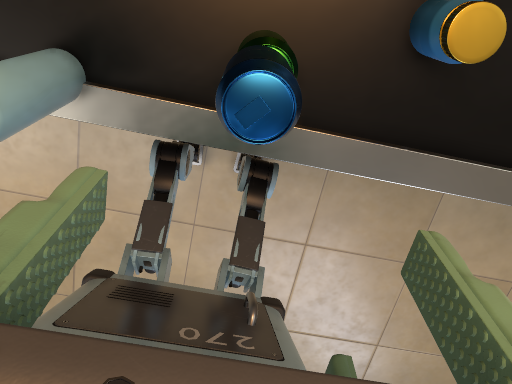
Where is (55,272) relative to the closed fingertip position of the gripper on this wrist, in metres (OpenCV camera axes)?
(-0.054, 0.009, -0.042)

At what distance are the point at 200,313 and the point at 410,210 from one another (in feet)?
4.037

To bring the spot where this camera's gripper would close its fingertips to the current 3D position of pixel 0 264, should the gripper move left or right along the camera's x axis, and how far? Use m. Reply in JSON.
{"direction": "left", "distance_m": 0.056}

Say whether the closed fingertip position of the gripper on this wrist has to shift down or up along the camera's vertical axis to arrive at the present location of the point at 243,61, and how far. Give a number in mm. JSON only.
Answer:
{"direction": "up", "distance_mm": 106}

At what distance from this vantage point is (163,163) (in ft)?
3.319

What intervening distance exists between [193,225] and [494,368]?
1.579m

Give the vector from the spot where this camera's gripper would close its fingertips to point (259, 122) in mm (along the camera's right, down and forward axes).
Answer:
(0, -63, 160)

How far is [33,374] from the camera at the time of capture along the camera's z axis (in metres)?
0.055

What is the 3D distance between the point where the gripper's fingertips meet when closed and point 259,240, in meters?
0.801

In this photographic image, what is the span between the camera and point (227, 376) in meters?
0.061

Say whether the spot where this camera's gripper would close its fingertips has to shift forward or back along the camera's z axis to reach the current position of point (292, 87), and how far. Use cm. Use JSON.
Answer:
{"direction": "forward", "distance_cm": 15.2}

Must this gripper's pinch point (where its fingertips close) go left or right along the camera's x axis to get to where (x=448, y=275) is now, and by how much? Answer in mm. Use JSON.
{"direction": "right", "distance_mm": 56}

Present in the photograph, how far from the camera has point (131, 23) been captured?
504 millimetres

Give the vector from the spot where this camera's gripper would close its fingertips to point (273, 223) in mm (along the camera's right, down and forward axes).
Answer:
(66, 111, 1493)

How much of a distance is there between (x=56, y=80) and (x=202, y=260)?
1.326m

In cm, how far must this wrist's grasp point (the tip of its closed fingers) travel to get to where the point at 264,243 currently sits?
154.3

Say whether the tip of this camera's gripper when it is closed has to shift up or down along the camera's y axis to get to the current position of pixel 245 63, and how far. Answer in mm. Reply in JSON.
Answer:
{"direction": "up", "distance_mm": 104}

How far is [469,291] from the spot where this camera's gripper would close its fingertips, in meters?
0.069

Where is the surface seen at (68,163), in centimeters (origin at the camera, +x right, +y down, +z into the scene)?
(-68.3, -10.4, 154.0)

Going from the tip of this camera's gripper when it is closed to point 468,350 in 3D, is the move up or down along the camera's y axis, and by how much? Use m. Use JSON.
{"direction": "down", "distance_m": 0.031}
